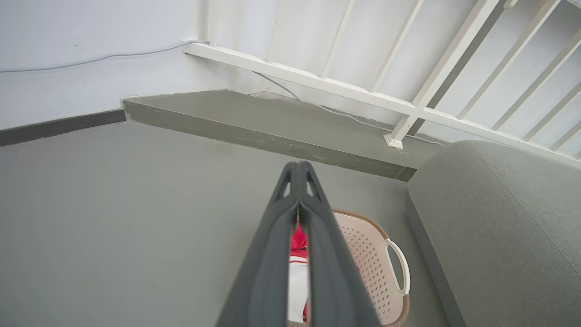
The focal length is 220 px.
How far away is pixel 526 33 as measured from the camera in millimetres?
674

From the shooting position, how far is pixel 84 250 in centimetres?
42.5

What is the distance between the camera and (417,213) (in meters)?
0.62

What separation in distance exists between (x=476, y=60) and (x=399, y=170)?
57.9 centimetres

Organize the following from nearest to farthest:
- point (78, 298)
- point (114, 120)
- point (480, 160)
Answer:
point (78, 298) < point (480, 160) < point (114, 120)

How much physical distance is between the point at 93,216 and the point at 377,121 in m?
1.11

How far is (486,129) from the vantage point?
892mm

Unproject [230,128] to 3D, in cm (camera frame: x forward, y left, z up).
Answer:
(74.8, 19.9, 9.2)

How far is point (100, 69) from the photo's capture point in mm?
590

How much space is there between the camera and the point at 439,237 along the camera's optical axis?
1.724 feet

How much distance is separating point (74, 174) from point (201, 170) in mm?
306

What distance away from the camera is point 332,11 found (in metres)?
0.85

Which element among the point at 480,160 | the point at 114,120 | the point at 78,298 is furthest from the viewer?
the point at 114,120

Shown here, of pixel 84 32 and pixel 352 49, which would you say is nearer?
pixel 84 32

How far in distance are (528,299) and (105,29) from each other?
1.04 metres

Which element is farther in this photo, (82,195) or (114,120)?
(114,120)

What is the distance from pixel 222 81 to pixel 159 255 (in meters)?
0.66

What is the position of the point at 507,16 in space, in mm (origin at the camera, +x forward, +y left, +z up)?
(781, -820, 527)

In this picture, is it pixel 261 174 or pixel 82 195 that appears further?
pixel 261 174

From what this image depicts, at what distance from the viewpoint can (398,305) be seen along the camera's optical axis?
0.39 metres

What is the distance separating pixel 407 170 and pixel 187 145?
0.81 metres

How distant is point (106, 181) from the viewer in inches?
21.51

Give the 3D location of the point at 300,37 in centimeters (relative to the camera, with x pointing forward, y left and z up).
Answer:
(90.8, -4.5, 48.8)
